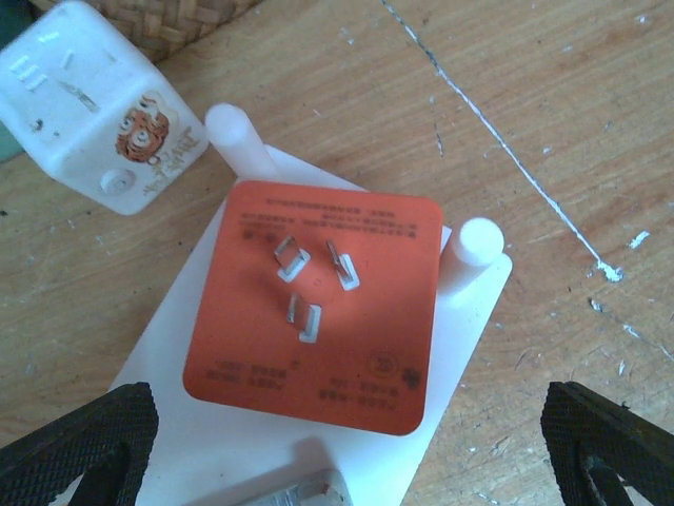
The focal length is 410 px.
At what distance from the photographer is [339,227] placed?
0.108 meters

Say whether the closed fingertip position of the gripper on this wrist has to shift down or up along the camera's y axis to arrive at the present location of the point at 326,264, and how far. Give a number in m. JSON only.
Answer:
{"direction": "up", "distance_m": 0.032}

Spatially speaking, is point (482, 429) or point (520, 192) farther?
point (520, 192)

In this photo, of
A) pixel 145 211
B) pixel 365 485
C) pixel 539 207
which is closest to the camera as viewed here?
pixel 365 485

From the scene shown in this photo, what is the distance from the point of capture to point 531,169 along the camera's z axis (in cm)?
18.3

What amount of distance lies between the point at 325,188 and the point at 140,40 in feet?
0.497

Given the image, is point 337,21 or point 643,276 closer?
point 643,276

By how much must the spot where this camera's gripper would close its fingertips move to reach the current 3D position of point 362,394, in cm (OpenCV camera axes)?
(0.4, -0.1, 0.1)

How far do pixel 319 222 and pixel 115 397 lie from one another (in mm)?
61

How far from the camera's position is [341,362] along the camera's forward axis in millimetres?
99

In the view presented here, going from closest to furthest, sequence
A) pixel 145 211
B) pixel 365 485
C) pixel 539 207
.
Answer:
pixel 365 485 < pixel 539 207 < pixel 145 211

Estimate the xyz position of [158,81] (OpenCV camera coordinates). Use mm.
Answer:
(-70, -67, 154)

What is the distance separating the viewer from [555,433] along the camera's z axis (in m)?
0.089

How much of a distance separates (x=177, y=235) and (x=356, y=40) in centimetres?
13.3

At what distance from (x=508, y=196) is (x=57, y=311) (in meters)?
0.215

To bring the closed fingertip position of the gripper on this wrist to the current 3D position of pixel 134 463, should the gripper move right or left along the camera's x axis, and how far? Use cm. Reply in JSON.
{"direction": "left", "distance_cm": 4.6}

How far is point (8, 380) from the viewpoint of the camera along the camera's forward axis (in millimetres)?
186

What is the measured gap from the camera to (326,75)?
0.206m

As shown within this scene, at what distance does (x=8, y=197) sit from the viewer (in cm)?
20.9

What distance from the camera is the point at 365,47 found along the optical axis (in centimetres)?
20.7

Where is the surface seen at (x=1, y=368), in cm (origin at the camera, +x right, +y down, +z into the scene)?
(-15.9, 5.1, 18.8)

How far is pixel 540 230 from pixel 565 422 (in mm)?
110

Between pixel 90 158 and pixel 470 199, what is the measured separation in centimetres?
15.5

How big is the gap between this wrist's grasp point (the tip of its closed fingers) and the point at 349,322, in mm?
19

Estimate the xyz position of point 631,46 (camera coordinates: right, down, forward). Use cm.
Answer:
(13.5, -9.9, 19.1)

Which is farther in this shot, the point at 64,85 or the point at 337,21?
the point at 337,21

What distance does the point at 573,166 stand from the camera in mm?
181
